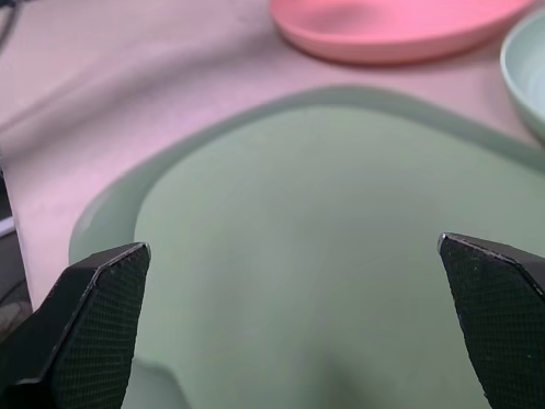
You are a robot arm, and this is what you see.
the green tray located at (282, 292) to the spot at (172, 91) straight line (meters): 0.206
deeper object, the green tray located at (282, 292) vs the spot at (496, 32): spot at (496, 32)
larger camera distance the spot at (525, 45) or the spot at (499, 398): spot at (525, 45)
